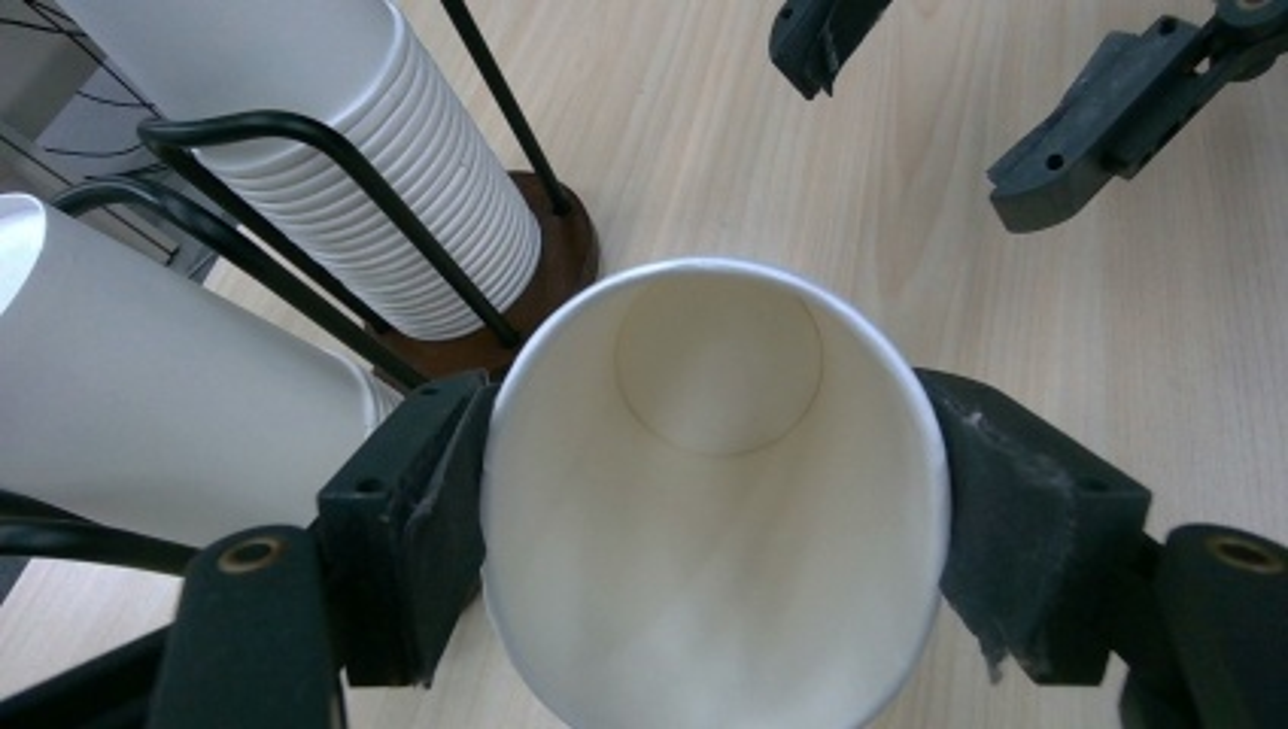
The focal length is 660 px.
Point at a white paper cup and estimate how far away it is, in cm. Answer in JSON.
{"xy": [718, 472], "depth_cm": 16.0}
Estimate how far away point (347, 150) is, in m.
0.167
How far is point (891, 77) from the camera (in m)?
0.278
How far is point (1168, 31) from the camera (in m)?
0.116
